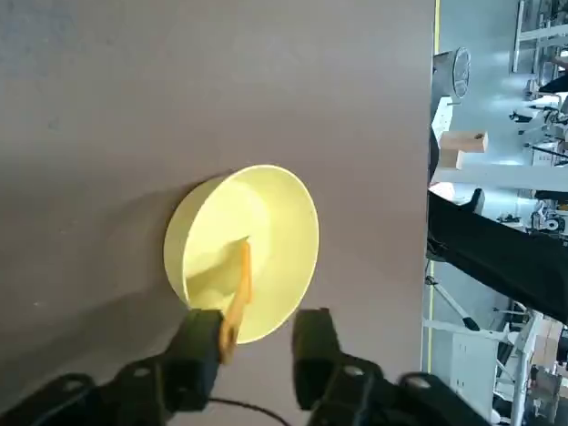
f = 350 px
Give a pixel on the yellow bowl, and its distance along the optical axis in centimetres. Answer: <263, 231>, 28.5 centimeters
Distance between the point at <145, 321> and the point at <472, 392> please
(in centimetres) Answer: 251.4
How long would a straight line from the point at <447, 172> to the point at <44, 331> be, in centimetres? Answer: 201.9
